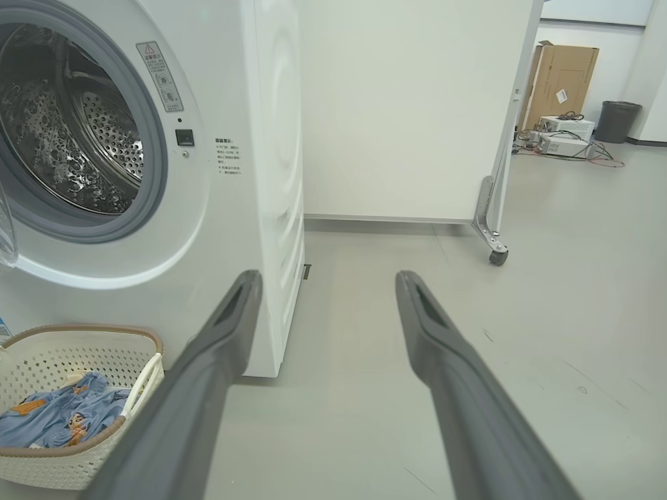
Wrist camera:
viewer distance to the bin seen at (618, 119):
2645 millimeters
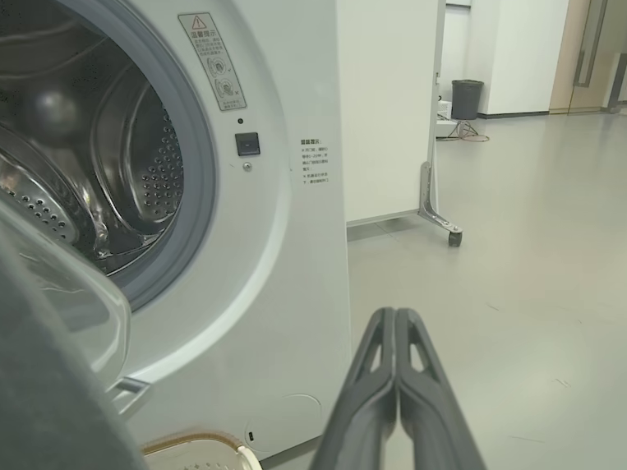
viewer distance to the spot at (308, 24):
390 millimeters
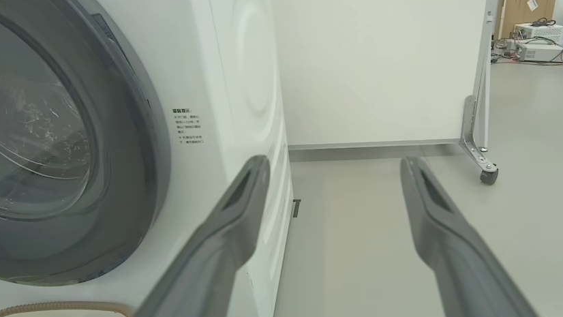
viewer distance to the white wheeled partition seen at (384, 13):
936 millimeters
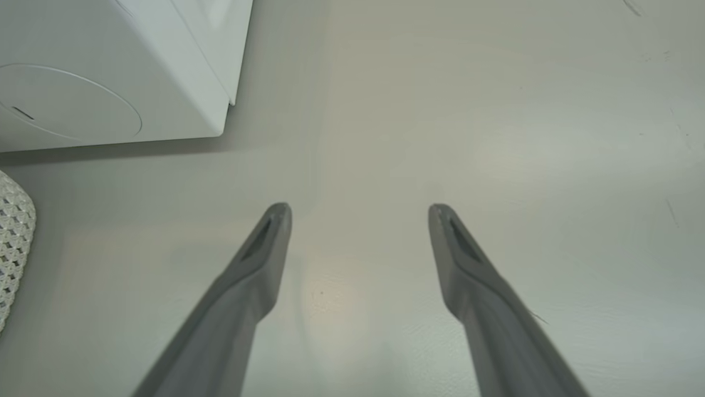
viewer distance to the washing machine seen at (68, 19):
218 millimeters
